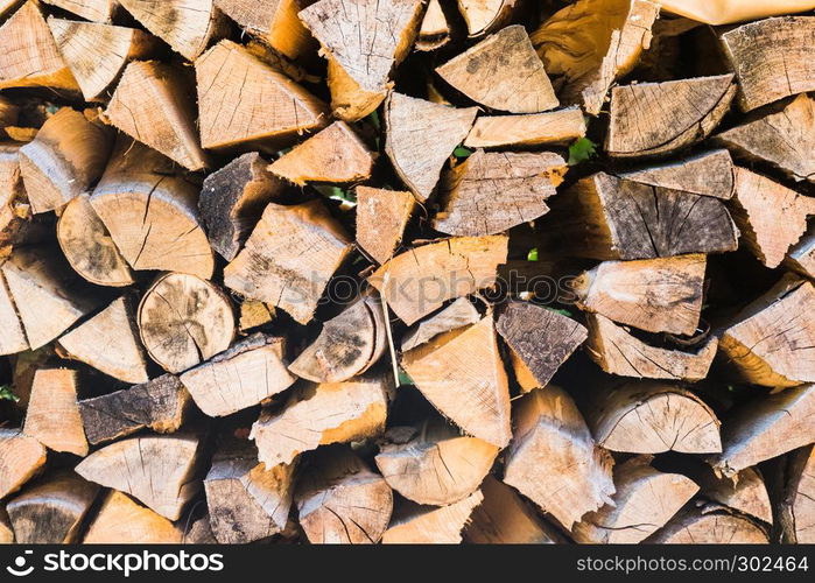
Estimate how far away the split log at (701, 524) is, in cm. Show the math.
Opposite edges: (648, 540), (770, 540)
Real size ≈ 12.8 cm
Apparent size = 770 - 648 = 122 px
Focal length ≈ 1340 px
Depth = focal length * real size / apparent size = 1340 * 12.8 / 122 = 140.6 cm
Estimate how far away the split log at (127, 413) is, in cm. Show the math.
Opposite edges: (84, 430), (190, 397)
Real size ≈ 11.4 cm
Apparent size = sqrt((190 - 84)^2 + (430 - 397)^2) = 111 px
Depth = focal length * real size / apparent size = 1340 * 11.4 / 111 = 137.6 cm
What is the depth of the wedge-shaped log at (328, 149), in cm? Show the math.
Opposite edges: (268, 166), (373, 166)
Real size ≈ 10.1 cm
Apparent size = 373 - 268 = 105 px
Depth = focal length * real size / apparent size = 1340 * 10.1 / 105 = 128.9 cm
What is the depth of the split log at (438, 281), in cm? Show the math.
Opposite edges: (383, 298), (508, 239)
Real size ≈ 13.7 cm
Apparent size = sqrt((508 - 383)^2 + (298 - 239)^2) = 138 px
Depth = focal length * real size / apparent size = 1340 * 13.7 / 138 = 133.0 cm
